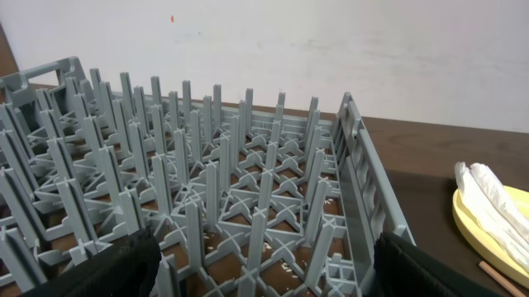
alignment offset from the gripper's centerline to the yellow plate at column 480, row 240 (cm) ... 24.0 right and 15.1 down
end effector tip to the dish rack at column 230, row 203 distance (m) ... 0.236
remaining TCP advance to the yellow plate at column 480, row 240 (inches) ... 6.0
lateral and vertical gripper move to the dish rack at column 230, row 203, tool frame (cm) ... 4.4 left and 13.0 down
